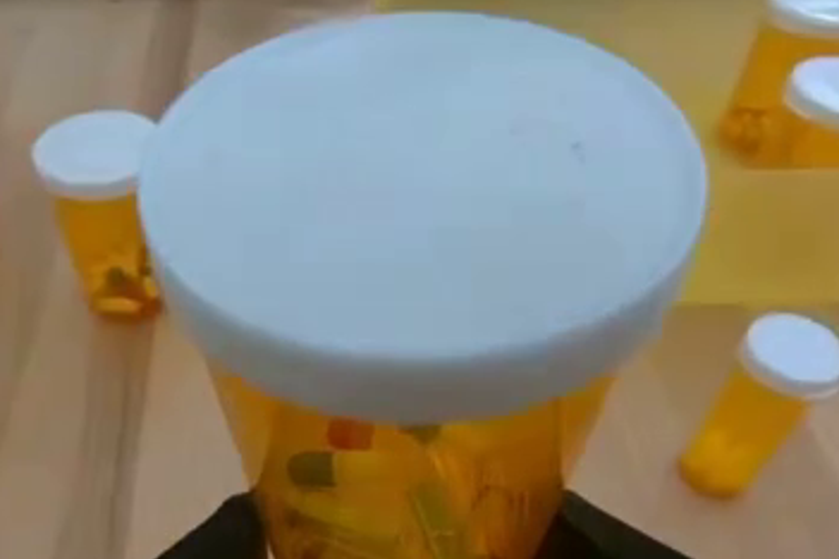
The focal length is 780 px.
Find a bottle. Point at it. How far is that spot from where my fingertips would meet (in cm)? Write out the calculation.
Where the fingertips would meet: at (396, 522), depth ~ 10.9 cm
Bottle: at (787, 376), depth ~ 20.8 cm
Ahead = object depth - fingertip depth = 20.8 - 10.9 = 9.9 cm
Right of the fingertips ~ 11.6 cm
Down from the fingertips ~ -2.2 cm
Straight-line distance = sqrt(ahead**2 + right**2 + down**2) = sqrt(9.9**2 + 11.6**2 + (-2.2)**2) = 15.4 cm
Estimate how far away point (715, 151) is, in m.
0.377
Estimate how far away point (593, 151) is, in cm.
6.3
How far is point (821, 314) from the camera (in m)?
0.307
